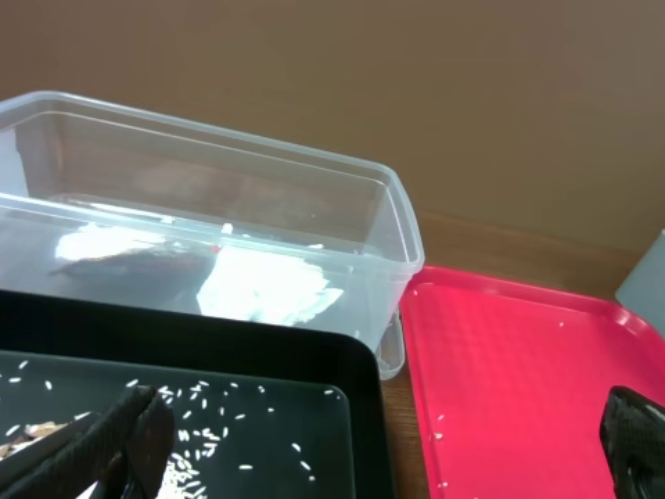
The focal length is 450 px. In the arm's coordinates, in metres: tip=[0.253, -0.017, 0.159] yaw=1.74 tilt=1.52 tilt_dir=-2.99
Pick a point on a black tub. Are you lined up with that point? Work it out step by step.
Black tub: at (291, 404)
Going straight down, the gripper lands: below the image
Gap right in the image ≈ -0.018 m
Gap up in the image ≈ 0.145 m
Image right, in the arm's axes = (cos(yaw), sin(yaw)) = (cos(1.74), sin(1.74)) = (-0.168, 0.986)
Image up, in the arm's axes = (-sin(yaw), cos(yaw)) = (-0.986, -0.168)
Move = gap right × image right + gap up × image up = -0.018 × (-0.168, 0.986) + 0.145 × (-0.986, -0.168) = (-0.140, -0.042) m
Target = tip + move = (0.253, -0.017) + (-0.140, -0.042) = (0.113, -0.059) m
Distance to move = √((-0.140)² + (-0.042)²) = 0.146 m
Lined up (within 0.02 m)? 0.146 ≥ 0.02, so no
